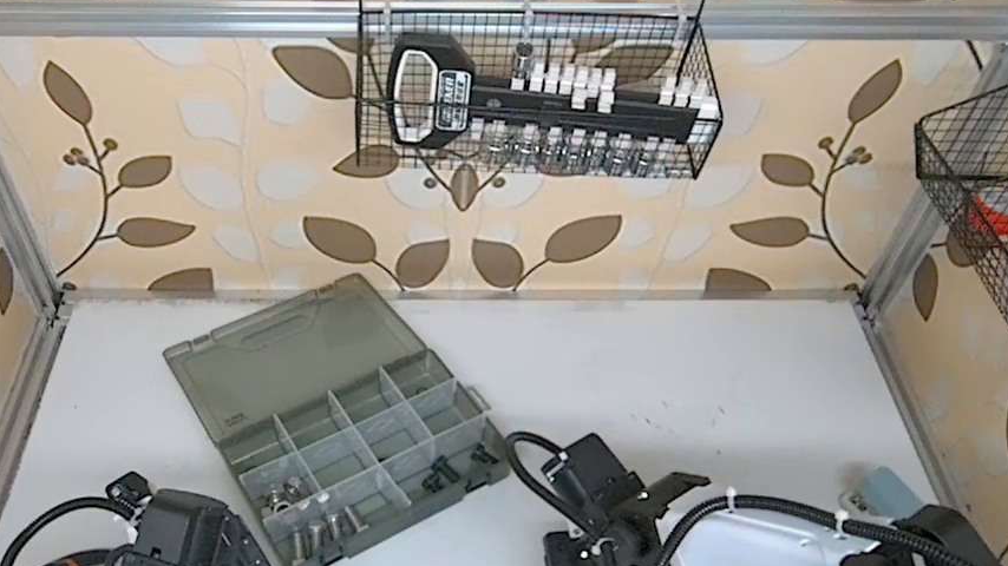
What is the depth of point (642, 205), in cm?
114.5
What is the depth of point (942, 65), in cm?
98.8
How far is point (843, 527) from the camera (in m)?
0.543
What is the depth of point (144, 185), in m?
1.122
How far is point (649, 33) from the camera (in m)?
0.925
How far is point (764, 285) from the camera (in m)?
1.256
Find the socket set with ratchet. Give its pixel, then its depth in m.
(525, 117), 0.850 m
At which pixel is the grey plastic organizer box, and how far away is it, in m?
(334, 422), 1.082 m
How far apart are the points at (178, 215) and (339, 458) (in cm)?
39.9
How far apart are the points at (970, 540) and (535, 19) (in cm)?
65.3
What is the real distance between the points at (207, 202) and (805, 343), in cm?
82.9
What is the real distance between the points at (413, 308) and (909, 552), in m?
0.774
